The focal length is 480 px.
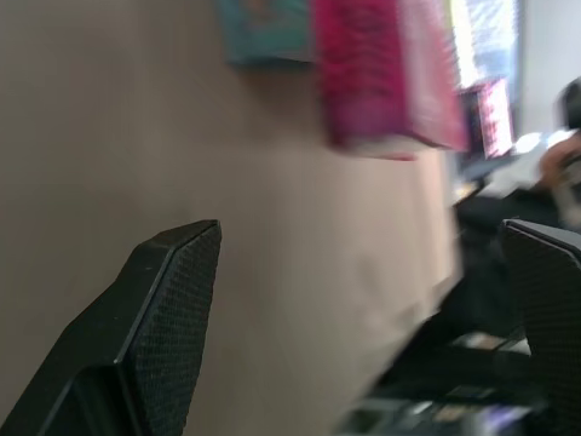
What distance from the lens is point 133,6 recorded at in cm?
11.5

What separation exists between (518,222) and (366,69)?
63 mm

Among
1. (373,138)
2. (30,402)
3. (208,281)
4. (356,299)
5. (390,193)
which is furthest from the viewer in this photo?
(390,193)

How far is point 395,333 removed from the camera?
285 mm

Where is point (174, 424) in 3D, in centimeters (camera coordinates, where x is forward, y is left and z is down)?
(7.7, 1.8, 3.2)

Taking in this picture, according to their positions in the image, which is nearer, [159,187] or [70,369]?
[70,369]

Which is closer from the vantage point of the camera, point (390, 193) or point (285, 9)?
point (285, 9)

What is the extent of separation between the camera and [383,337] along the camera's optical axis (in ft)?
0.855

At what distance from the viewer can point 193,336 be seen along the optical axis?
0.086 m

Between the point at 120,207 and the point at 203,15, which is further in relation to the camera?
the point at 203,15

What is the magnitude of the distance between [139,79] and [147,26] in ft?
0.051

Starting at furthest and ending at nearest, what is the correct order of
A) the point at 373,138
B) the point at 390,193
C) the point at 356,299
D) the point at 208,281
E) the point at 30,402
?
the point at 390,193 > the point at 356,299 > the point at 373,138 > the point at 208,281 > the point at 30,402

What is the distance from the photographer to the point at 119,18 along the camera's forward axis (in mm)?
110

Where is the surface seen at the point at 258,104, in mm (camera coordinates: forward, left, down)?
(162, 11, -39)

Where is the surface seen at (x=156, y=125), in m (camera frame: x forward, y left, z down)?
(0.116, 0.032, -0.022)

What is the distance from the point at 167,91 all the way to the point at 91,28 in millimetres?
24

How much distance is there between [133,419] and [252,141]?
10.4 centimetres

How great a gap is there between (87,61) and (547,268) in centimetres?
9.9

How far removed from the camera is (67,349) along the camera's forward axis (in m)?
0.063

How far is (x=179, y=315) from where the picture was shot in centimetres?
7.8

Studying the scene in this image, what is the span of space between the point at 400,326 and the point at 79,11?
0.251m

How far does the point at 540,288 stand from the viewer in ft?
0.280

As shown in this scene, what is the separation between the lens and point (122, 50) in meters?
0.110
